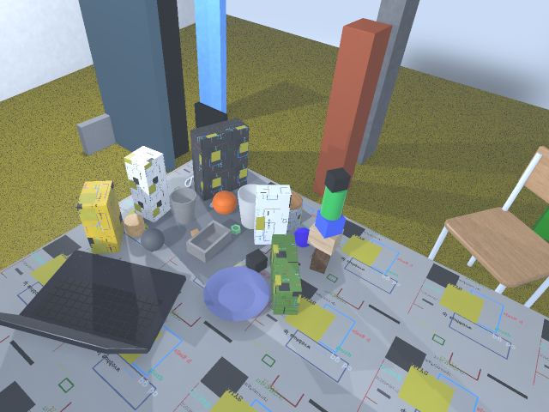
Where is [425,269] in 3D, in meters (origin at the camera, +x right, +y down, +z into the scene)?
(0.422, 0.176, 1.049)

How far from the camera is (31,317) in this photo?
2.740 ft

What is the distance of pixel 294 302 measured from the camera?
0.87m

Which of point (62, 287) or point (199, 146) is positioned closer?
point (62, 287)

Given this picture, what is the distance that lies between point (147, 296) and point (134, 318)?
6.2cm

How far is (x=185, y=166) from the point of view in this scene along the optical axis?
132.4 cm

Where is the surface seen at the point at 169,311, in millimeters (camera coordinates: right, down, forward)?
(-245, 245, 880)

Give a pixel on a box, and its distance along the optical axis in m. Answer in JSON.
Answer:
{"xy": [285, 275], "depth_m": 0.877}

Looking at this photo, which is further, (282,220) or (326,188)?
(282,220)

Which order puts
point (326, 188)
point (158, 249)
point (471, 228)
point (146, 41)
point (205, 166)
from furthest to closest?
1. point (146, 41)
2. point (471, 228)
3. point (205, 166)
4. point (158, 249)
5. point (326, 188)

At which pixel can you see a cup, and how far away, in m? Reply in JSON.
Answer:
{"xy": [184, 209], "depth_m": 1.061}

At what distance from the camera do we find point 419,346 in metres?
0.87

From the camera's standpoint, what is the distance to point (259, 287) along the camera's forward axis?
3.100 ft

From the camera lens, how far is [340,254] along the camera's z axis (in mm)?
1066

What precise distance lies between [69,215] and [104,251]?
163.8 centimetres

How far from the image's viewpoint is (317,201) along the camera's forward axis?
269.8 cm

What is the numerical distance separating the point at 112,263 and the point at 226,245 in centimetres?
29.8

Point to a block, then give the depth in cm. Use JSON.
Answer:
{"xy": [256, 261], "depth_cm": 97.0}

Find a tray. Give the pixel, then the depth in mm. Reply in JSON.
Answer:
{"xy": [208, 240], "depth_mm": 1061}

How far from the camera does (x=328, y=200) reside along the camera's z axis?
89.2cm

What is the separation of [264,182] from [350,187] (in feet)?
5.50
